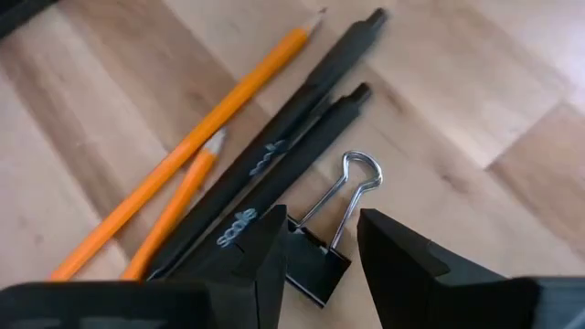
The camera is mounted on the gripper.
Q: What lateral and vertical jog brings the TCP onto the line toward the small black binder clip @ <315, 268>? Use centimetres. A rough figure will do.
A: Slide 0 cm to the left and 2 cm down.
